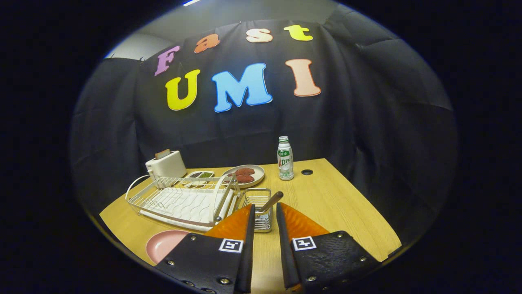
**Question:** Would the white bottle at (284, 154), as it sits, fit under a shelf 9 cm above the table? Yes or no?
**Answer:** no

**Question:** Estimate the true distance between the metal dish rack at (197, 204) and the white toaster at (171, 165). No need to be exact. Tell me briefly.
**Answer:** Around 34 cm, point to point.

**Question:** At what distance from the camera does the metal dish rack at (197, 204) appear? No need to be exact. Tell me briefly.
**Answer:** 39 cm or so.

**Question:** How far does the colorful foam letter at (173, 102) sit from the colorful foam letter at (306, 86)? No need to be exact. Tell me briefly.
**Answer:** About 85 cm, straight-line.

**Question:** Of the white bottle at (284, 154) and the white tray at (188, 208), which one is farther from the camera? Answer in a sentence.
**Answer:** The white bottle is further away.

